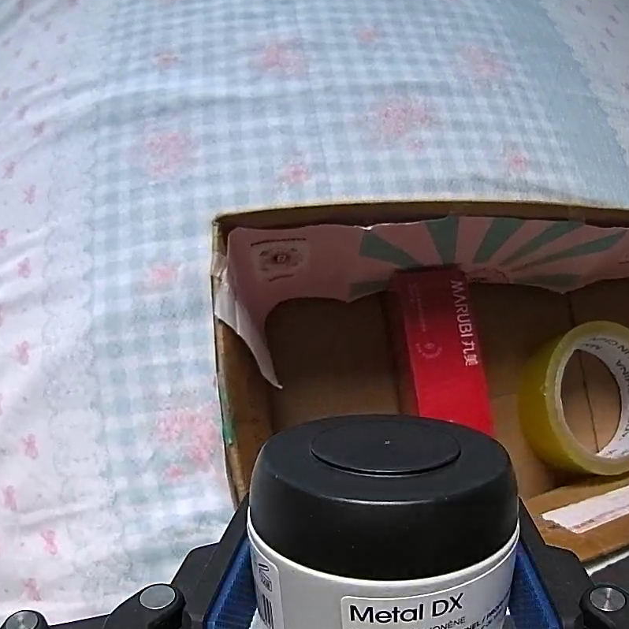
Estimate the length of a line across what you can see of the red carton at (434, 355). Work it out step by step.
Real size: about 4.7 cm
Endpoints: (396, 363), (480, 347)
Apparent size = sqrt((480 - 396)^2 + (363 - 347)^2) = 86 px
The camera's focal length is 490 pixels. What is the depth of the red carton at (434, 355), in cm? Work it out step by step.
Distance = focal length * real size / apparent size = 490 * 4.7 / 86 = 26.8 cm
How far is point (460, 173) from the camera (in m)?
0.320
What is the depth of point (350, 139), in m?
0.310
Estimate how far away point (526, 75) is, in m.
0.352
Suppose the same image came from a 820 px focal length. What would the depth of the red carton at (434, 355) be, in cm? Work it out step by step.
Distance = focal length * real size / apparent size = 820 * 4.7 / 86 = 44.8 cm
